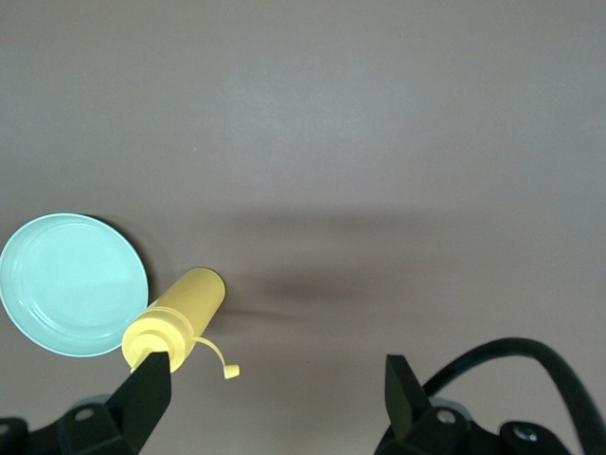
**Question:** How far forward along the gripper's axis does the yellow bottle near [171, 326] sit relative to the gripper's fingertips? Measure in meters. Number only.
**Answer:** 0.173

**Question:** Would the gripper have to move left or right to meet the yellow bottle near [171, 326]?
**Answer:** left

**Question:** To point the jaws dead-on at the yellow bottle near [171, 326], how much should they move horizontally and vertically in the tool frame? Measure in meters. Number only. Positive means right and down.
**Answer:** [-0.112, 0.051]

